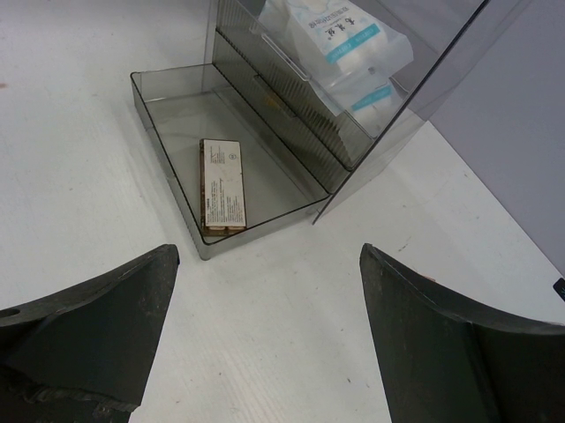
true distance the point at x=183, y=93 to the point at x=93, y=274: 275 mm.
true distance the point at x=541, y=317 to the point at x=294, y=32: 494 mm.
true distance the point at x=92, y=348 to the point at x=416, y=111: 322 mm.
range to the point at x=294, y=32: 329 mm.
estimated depth of the point at x=92, y=348: 85 mm.
sensor-to-point at x=183, y=93 distance: 482 mm.
